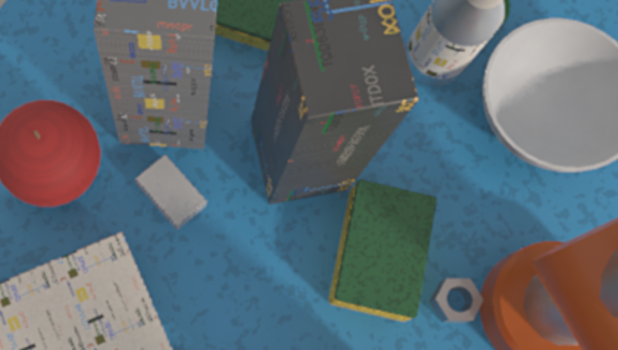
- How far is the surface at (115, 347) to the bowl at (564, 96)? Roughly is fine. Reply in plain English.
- About 425 millimetres, straight-line.
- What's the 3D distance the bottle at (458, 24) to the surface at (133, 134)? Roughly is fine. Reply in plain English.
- Straight line: 257 millimetres.
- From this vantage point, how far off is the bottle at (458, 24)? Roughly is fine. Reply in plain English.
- It's 592 millimetres away.
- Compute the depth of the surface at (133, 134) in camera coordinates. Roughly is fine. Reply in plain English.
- About 601 millimetres from the camera.
